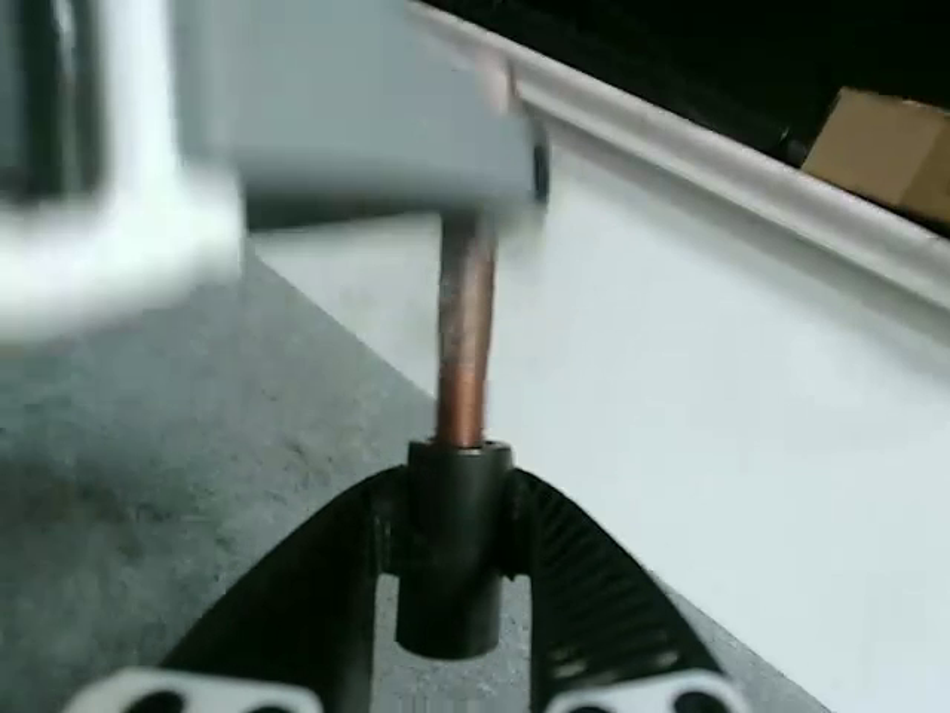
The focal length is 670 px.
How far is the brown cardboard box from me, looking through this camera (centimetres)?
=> 35.7 cm.
